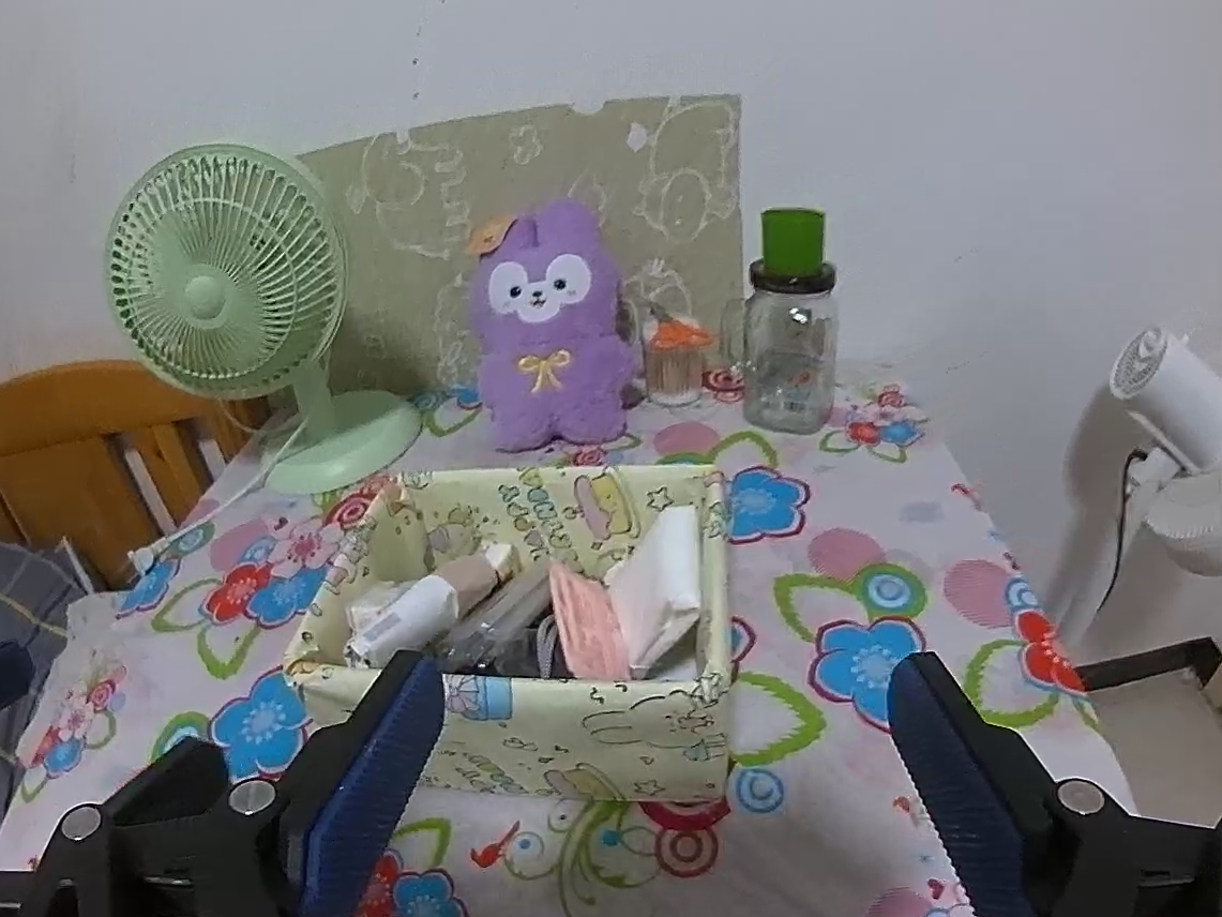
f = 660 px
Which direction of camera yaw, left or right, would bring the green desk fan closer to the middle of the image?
left
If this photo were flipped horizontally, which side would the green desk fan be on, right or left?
right
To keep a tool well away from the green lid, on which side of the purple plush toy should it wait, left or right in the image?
left
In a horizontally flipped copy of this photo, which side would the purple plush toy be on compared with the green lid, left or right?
right
